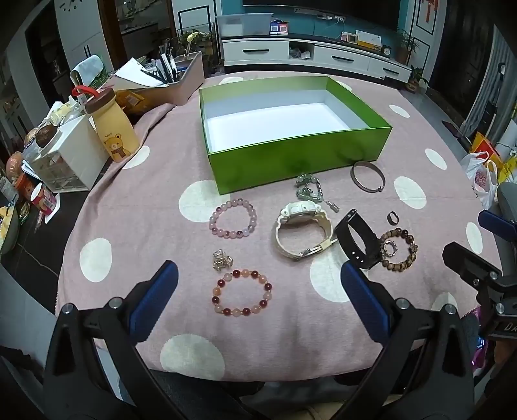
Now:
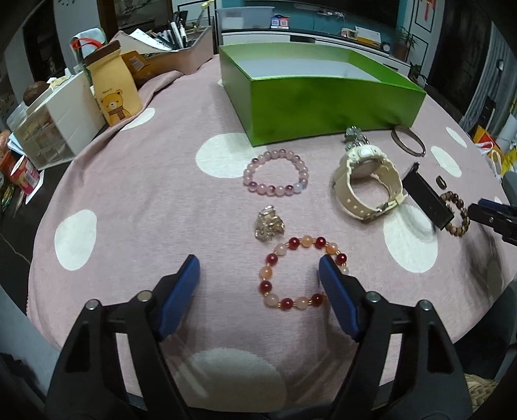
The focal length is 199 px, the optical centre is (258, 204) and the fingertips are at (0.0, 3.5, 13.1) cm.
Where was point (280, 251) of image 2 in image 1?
[226, 278]
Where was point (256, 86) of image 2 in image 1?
[214, 157]
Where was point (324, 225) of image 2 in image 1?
[261, 261]
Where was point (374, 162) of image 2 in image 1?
[307, 215]
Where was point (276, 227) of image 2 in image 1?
[225, 262]
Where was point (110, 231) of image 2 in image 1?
[121, 256]
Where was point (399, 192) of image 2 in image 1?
[327, 238]
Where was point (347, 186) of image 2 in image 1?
[276, 237]
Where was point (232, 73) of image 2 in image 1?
[203, 131]
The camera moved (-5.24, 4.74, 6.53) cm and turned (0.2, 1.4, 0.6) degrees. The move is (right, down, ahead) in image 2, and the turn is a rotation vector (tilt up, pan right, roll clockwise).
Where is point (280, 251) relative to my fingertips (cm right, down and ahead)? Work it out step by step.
In image 1: (226, 278)
Lens distortion: small
With the camera's turn undone = (226, 278) rotated by (-0.2, -1.4, -0.6) degrees = (222, 279)
Shift in x = 222 − 280 = -58 px
Pixels from centre = 222 − 258 = -36 px
Depth = (focal length × move right − pixels from centre × move ahead) / shift = (199 × (-5.24) − (-36) × 6.53) / (-58) = (-1042.76 − (-235.08)) / (-58) = -807.68 / (-58) = 13.9 cm
Right of the camera = (x − centre x) × depth / focal length = (280 − 258) × 13.9 / 199 = 1.5 cm
Down from the camera = (y − centre y) × depth / focal length = (251 − 204) × 13.9 / 199 = 3.3 cm
Offset = (right, down, depth) − fingertips = (1.5, 3.3, 13.9) − (0.0, 3.5, 13.1) = (1.5, -0.2, 0.8) cm
Between the fingers? maybe
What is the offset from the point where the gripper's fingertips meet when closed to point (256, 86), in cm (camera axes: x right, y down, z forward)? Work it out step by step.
In image 1: (214, 157)
Lens distortion: too large to triangulate
Depth by eye ≈ 14.2 cm
Right of the camera ≈ -0.2 cm
Down from the camera ≈ -9.6 cm
Offset = (right, down, depth) − fingertips = (-0.2, -9.6, 14.2) − (0.0, 3.5, 13.1) = (-0.2, -13.1, 1.1) cm
Between the fingers? no
